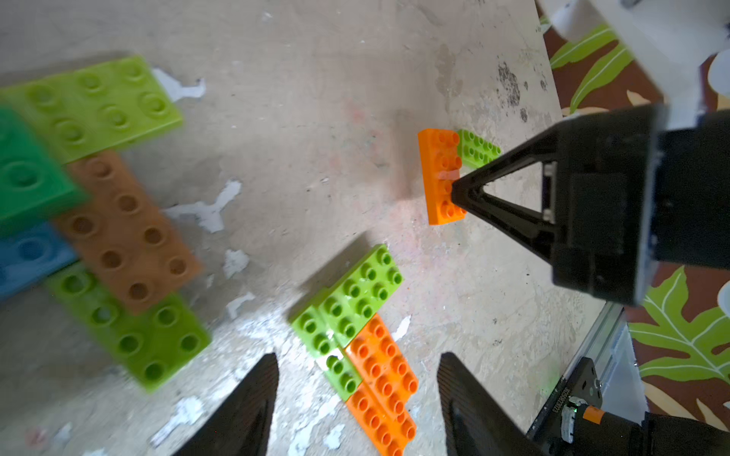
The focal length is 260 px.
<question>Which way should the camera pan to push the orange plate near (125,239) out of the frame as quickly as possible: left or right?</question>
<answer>right</answer>
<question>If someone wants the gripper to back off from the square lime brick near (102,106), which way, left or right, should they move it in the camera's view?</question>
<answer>right</answer>
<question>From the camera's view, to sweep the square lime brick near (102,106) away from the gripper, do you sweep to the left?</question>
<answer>yes</answer>
